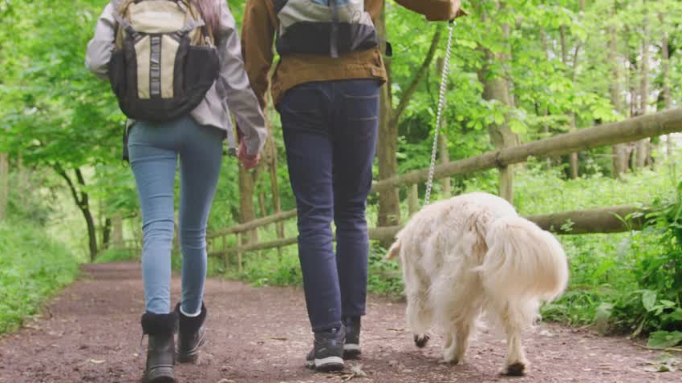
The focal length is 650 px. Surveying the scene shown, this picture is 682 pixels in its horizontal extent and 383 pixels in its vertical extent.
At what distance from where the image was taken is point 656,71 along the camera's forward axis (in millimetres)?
21810

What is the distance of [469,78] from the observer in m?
8.96

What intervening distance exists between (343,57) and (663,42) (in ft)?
68.4

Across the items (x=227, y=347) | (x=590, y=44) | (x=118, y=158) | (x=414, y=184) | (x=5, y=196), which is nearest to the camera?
(x=227, y=347)

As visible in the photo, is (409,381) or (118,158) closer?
(409,381)

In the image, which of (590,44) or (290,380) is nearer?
(290,380)

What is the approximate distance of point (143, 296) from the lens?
8.80 metres

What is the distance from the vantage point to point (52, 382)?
3.19 metres

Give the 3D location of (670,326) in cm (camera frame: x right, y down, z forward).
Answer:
(177, 73, 349)

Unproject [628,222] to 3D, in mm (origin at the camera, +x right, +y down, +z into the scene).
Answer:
(1738, 187, 3920)

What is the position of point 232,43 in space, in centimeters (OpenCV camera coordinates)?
(-56, -76, 332)

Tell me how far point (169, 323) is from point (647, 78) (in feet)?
60.9

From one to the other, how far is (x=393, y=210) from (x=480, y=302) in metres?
4.40

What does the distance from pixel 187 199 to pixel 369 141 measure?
97 centimetres

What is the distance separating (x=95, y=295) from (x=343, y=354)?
262 inches

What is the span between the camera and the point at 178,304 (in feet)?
11.4

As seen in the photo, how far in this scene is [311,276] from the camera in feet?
10.5

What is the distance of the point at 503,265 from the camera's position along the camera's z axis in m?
2.78

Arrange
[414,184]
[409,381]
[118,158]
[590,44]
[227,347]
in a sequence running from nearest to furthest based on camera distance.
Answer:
[409,381] < [227,347] < [414,184] < [118,158] < [590,44]

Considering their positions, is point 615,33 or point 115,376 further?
point 615,33

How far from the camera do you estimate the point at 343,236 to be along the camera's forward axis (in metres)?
3.45

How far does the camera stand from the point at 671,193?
374 centimetres

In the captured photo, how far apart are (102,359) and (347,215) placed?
1.74m
